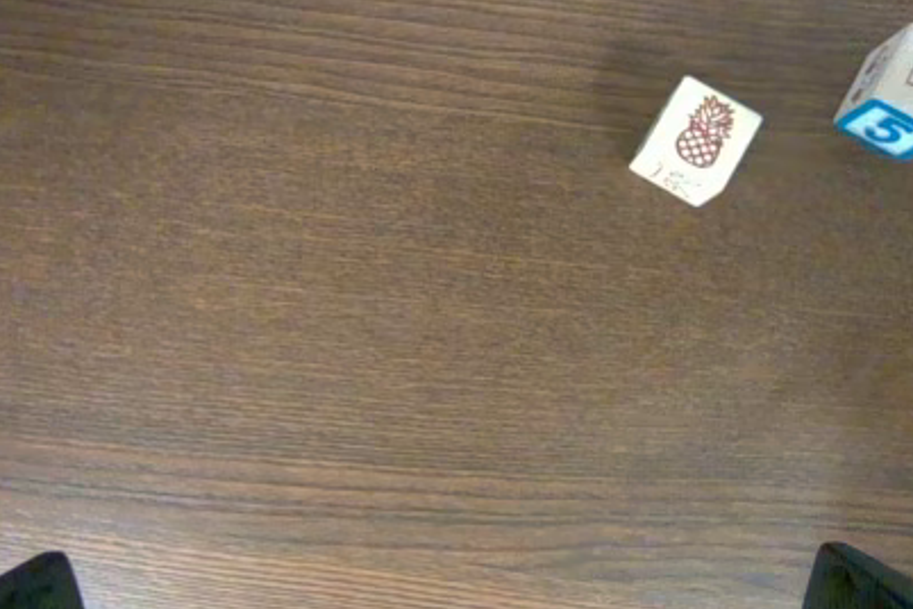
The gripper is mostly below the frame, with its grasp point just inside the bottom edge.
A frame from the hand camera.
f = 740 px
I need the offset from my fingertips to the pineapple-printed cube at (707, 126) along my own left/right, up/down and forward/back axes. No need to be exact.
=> 89 mm right, 24 mm up and 185 mm forward
